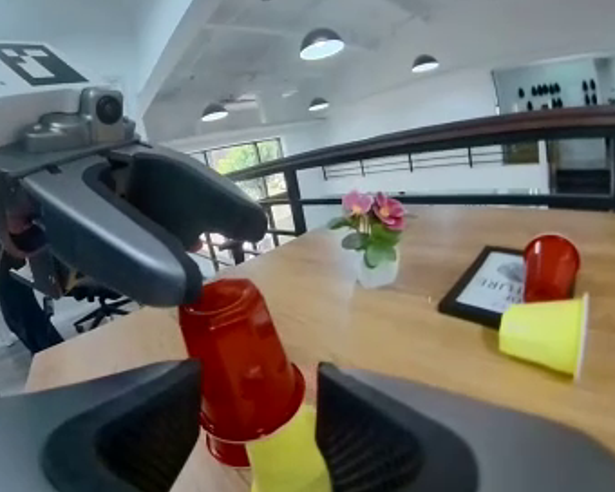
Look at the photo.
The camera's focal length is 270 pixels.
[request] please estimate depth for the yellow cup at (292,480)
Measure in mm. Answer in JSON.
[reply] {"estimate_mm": 128}
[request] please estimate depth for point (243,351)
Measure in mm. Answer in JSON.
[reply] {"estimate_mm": 101}
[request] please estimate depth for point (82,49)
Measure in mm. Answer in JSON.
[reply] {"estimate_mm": 1767}
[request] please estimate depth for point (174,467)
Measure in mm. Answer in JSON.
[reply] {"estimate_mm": 79}
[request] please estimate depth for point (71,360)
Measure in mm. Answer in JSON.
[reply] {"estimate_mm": 321}
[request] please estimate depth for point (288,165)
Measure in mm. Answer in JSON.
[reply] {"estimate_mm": 1298}
